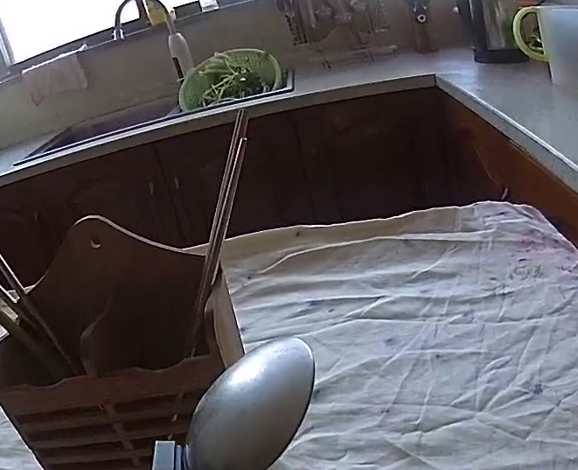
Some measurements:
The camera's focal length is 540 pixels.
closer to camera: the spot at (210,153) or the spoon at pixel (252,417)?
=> spoon at pixel (252,417)
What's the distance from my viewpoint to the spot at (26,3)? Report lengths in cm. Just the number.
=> 185.7
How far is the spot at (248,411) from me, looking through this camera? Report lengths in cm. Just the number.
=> 9.9
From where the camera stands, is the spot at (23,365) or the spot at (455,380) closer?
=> spot at (23,365)
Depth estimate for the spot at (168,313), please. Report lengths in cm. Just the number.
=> 33.0
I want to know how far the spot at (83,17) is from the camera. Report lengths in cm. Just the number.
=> 188.9
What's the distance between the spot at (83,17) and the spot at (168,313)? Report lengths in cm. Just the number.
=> 193.9
